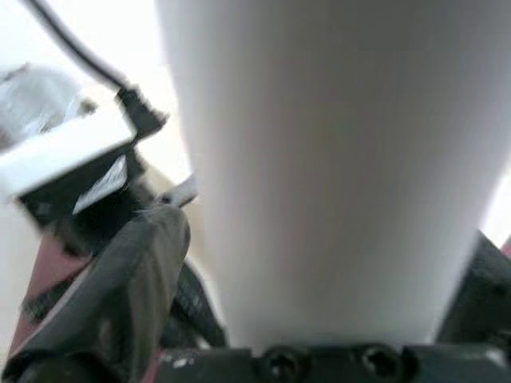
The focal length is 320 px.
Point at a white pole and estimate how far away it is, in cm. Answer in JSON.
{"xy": [346, 123], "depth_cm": 4.8}
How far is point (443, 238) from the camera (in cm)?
6.0
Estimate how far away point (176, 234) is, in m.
0.09
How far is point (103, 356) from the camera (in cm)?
6.2
